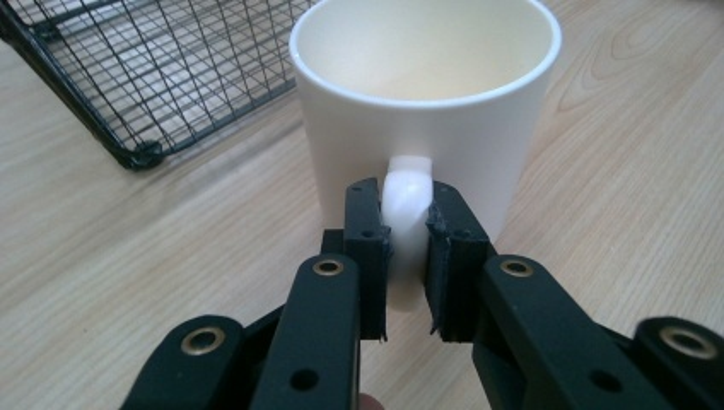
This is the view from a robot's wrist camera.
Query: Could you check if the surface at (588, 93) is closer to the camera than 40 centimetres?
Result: yep
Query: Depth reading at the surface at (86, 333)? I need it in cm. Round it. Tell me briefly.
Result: The depth is 16 centimetres.
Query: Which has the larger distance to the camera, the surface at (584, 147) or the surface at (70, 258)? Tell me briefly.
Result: The surface at (584, 147) is further away.
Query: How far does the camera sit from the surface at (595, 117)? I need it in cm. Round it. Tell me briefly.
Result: Roughly 22 centimetres.
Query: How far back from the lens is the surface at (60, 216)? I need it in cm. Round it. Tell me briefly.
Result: Maybe 19 centimetres.
